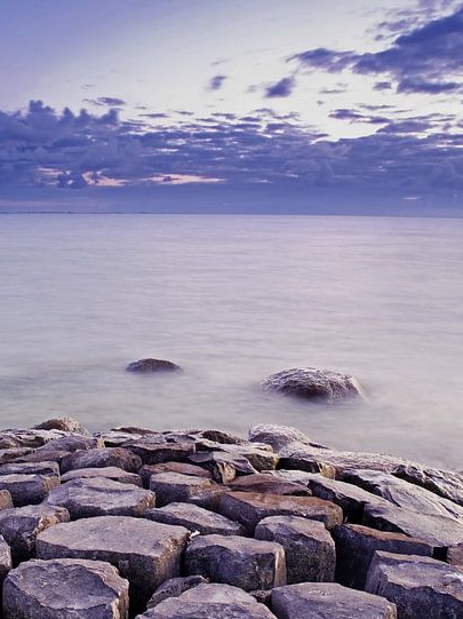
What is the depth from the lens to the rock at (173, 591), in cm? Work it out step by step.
Opposite edges: (145, 608), (207, 579)
Actual size parallel to the image plane ≈ 24.7 cm
Size in pixels = √((207 − 145)² + (608 − 579)²) = 68 px
Focal length ≈ 700 px
Distance from the camera = focal length × actual size ÷ size in pixels = 700 × 24.7 ÷ 68 = 254.3 cm
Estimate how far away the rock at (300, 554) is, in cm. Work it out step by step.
Opposite edges: (254, 538), (332, 538)
Actual size parallel to the image plane ≈ 30.7 cm
Size in pixels = 332 − 254 = 78 px
Distance from the camera = focal length × actual size ÷ size in pixels = 700 × 30.7 ÷ 78 = 275.5 cm
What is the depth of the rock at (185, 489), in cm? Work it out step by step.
Opposite edges: (149, 489), (210, 482)
Actual size parallel to the image plane ≈ 29.9 cm
Size in pixels = √((210 − 149)² + (489 − 482)²) = 61 px
Distance from the camera = focal length × actual size ÷ size in pixels = 700 × 29.9 ÷ 61 = 343.1 cm
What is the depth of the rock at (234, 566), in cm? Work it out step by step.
Opposite edges: (184, 553), (286, 573)
Actual size parallel to the image plane ≈ 38.9 cm
Size in pixels = √((286 − 184)² + (573 − 553)²) = 104 px
Distance from the camera = focal length × actual size ÷ size in pixels = 700 × 38.9 ÷ 104 = 261.8 cm
